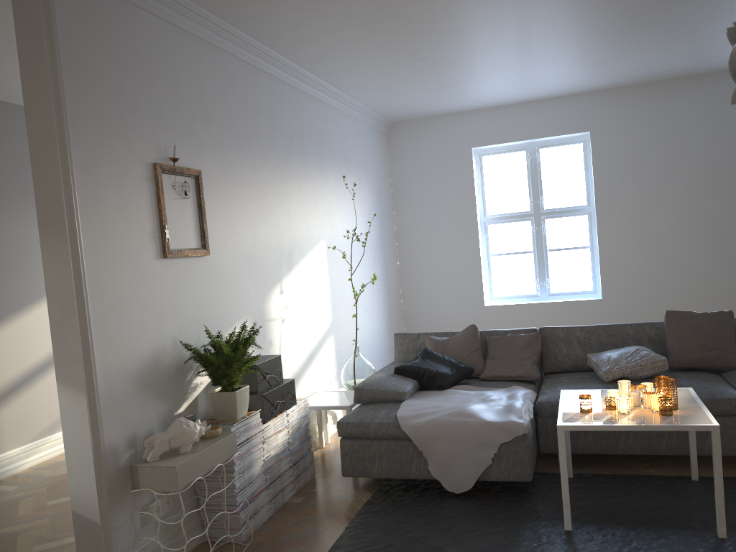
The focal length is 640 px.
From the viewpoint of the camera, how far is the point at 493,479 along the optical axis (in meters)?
3.43

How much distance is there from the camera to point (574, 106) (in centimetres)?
649

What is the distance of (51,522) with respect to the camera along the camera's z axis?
3.68 meters

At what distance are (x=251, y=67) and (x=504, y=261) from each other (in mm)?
3874

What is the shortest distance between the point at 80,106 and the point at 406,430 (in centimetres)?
228

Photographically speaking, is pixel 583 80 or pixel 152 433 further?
pixel 583 80

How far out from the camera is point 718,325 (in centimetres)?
406

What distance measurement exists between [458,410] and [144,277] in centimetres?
182

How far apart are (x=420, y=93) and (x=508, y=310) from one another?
249 cm

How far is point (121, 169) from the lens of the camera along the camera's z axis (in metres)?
2.90

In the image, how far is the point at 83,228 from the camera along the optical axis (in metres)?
2.65

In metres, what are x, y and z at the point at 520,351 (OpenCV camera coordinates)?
(1.06, 0.46, 4.44)

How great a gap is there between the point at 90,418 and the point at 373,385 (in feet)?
6.00

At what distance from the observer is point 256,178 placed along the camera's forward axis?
4130 millimetres

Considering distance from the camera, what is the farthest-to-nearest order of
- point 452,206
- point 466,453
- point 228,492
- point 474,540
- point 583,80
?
point 452,206, point 583,80, point 466,453, point 228,492, point 474,540

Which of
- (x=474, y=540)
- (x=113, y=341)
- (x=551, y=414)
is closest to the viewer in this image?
(x=113, y=341)

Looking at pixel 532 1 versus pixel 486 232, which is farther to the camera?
pixel 486 232

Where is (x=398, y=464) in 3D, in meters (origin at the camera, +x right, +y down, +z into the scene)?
(0.17, 1.01, 3.59)

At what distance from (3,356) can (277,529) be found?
2733 millimetres

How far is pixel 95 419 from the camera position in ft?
8.65

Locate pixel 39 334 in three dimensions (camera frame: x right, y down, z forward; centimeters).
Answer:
(-259, 38, 503)

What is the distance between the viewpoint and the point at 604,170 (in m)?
6.45
